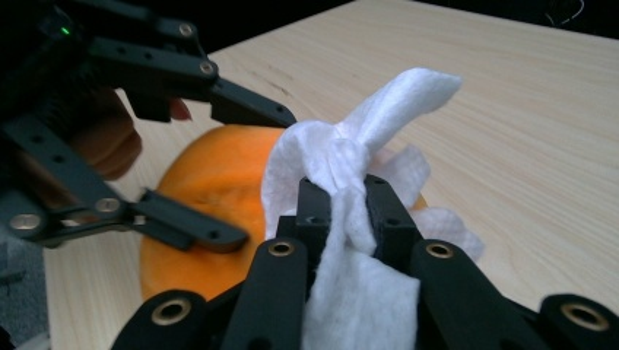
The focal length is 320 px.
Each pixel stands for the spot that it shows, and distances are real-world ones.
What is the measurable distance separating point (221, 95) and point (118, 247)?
0.551 ft

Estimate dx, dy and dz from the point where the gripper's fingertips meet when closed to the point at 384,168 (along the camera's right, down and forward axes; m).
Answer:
(0.021, -0.009, 0.015)

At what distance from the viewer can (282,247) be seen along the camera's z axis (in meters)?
0.071

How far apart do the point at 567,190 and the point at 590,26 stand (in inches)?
66.60

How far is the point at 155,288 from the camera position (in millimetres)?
103

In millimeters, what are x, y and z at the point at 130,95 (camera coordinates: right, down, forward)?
(-90, -40, 159)

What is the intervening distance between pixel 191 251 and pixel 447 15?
1.759 feet

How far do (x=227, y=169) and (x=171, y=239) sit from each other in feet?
0.106

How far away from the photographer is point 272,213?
101 millimetres

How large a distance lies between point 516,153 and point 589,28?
5.470ft

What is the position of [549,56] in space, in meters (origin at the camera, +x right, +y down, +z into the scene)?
(0.275, -0.136, 0.359)

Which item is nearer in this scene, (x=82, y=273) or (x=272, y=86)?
(x=82, y=273)

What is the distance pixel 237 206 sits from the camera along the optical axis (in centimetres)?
11.0

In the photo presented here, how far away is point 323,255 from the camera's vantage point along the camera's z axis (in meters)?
0.074

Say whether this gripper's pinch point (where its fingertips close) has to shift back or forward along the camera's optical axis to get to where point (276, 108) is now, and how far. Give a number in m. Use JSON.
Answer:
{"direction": "forward", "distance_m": 0.021}

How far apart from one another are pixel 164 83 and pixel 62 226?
0.072 meters

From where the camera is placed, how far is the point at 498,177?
0.237 m

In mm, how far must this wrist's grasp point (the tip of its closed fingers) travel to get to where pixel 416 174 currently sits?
40

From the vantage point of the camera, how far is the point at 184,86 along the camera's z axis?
0.145 m

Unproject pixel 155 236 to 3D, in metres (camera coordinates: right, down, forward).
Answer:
(-0.046, 0.019, 0.094)

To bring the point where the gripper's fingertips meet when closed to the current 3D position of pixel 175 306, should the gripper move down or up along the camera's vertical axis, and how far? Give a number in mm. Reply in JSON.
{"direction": "down", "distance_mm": 18}

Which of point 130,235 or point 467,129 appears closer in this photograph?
point 130,235

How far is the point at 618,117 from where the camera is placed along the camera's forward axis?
0.271 meters

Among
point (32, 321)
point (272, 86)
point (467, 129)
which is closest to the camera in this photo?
point (467, 129)

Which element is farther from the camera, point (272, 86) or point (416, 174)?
point (272, 86)

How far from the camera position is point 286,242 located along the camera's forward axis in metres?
0.071

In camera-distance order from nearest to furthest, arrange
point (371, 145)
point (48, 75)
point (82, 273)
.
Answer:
point (371, 145) → point (48, 75) → point (82, 273)
